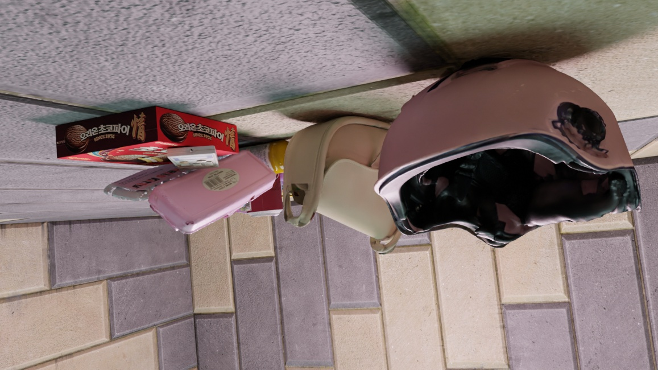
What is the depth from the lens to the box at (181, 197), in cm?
72.7
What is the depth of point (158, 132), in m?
0.600
